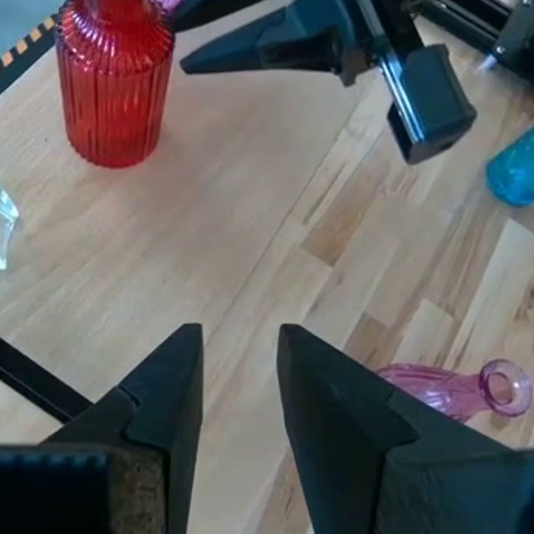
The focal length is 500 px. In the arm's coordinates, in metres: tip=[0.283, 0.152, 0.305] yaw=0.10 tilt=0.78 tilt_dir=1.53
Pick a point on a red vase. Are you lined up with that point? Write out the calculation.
Red vase: pixel (113, 30)
Spot straight below the gripper: (161, 447)
Offset right in the picture ≈ -0.043 m
Offset up in the picture ≈ 0.166 m
Picture right, in the arm's axes = (cos(yaw), sin(yaw)) = (cos(0.10), sin(0.10)) = (0.995, 0.100)
Picture up, in the arm's axes = (-sin(yaw), cos(yaw)) = (-0.100, 0.995)
Move = offset right × picture right + offset up × picture up = -0.043 × (0.995, 0.100) + 0.166 × (-0.100, 0.995) = (-0.059, 0.161) m
Target = tip + move = (0.283, 0.152) + (-0.059, 0.161) = (0.224, 0.313) m
Length of the move = √((-0.059)² + 0.161²) = 0.171 m
Lined up (within 0.02 m)? 0.171 ≥ 0.02, so no
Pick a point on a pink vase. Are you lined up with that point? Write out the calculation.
Pink vase: pixel (462, 395)
Spot straight below the gripper: (161, 447)
Offset right in the picture ≈ 0.190 m
Offset up in the picture ≈ 0.025 m
Picture right, in the arm's axes = (cos(yaw), sin(yaw)) = (cos(0.10), sin(0.10)) = (0.995, 0.100)
Picture up, in the arm's axes = (-sin(yaw), cos(yaw)) = (-0.100, 0.995)
Move = offset right × picture right + offset up × picture up = 0.190 × (0.995, 0.100) + 0.025 × (-0.100, 0.995) = (0.187, 0.044) m
Target = tip + move = (0.283, 0.152) + (0.187, 0.044) = (0.470, 0.196) m
Length of the move = √(0.187² + 0.044²) = 0.192 m
Lined up (within 0.02 m)? 0.192 ≥ 0.02, so no
